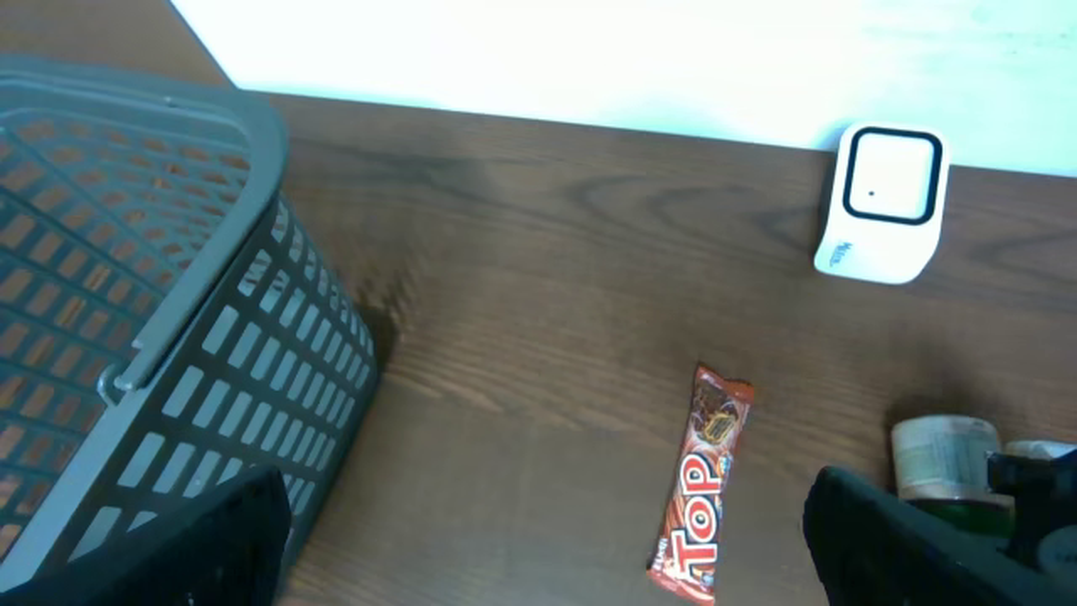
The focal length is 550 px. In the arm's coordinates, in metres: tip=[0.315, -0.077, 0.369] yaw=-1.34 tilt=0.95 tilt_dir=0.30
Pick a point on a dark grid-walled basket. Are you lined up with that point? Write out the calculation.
Dark grid-walled basket: pixel (189, 371)
Where the gripper would land if lowered straight down: (586, 573)
Gap right in the image ≈ -0.195 m
Gap up in the image ≈ 0.084 m
Image right, in the arm's axes = (cos(yaw), sin(yaw)) = (cos(-1.34), sin(-1.34)) = (0.229, -0.973)
Image up, in the arm's axes = (-sin(yaw), cos(yaw)) = (0.973, 0.229)
Move = gap right · image right + gap up · image up = -0.195 · (0.229, -0.973) + 0.084 · (0.973, 0.229) = (0.037, 0.209) m
New position = tip + move = (0.315, -0.077) + (0.037, 0.209) = (0.352, 0.132) m
Length of the move = √(0.037² + 0.209²) = 0.212 m
Lined up (within 0.02 m)? 0.212 ≥ 0.02, so no
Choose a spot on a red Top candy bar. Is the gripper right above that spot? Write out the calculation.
Red Top candy bar: pixel (685, 552)
Where the gripper would land if lowered straight down: (586, 573)
Gap right in the image ≈ 0.076 m
Gap up in the image ≈ 0.014 m
Image right, in the arm's axes = (cos(yaw), sin(yaw)) = (cos(-1.34), sin(-1.34)) = (0.229, -0.973)
Image up, in the arm's axes = (-sin(yaw), cos(yaw)) = (0.973, 0.229)
Move = gap right · image right + gap up · image up = 0.076 · (0.229, -0.973) + 0.014 · (0.973, 0.229) = (0.031, -0.071) m
New position = tip + move = (0.315, -0.077) + (0.031, -0.071) = (0.346, -0.148) m
Length of the move = √(0.031² + (-0.071)²) = 0.077 m
Lined up (within 0.02 m)? 0.077 ≥ 0.02, so no
